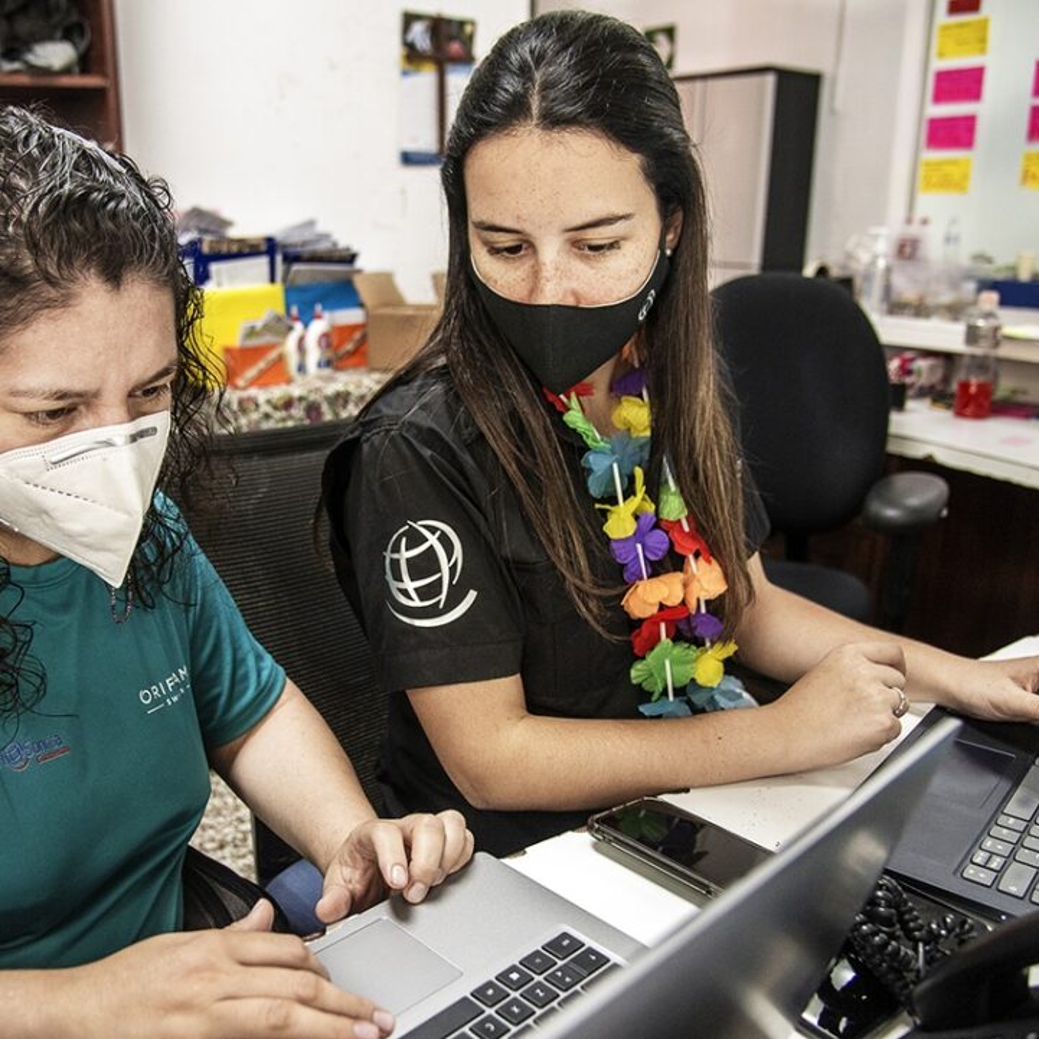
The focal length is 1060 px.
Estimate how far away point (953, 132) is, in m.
3.002
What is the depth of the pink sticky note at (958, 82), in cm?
296.7
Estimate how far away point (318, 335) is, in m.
2.787
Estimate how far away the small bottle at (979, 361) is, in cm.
274.0
